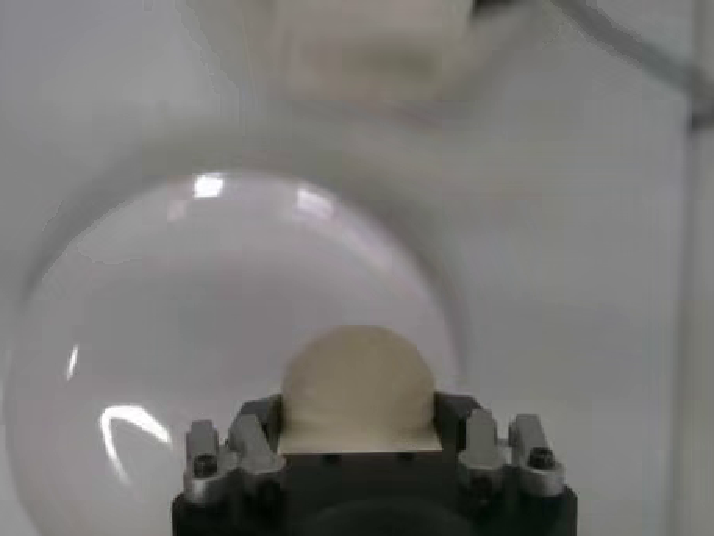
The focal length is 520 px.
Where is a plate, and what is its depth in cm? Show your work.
Pixel: (157, 338)
Edges: (15, 475), (383, 230)
Size in the image = √((383 − 15)² + (475 − 230)²) = 442 px
Physical size ≈ 30.3 cm
Distance from the camera = focal length × physical size ÷ size in the image = 520 × 30.3 ÷ 442 = 35.6 cm
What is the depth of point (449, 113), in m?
0.412
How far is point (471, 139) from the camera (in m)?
0.413
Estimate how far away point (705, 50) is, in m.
0.431
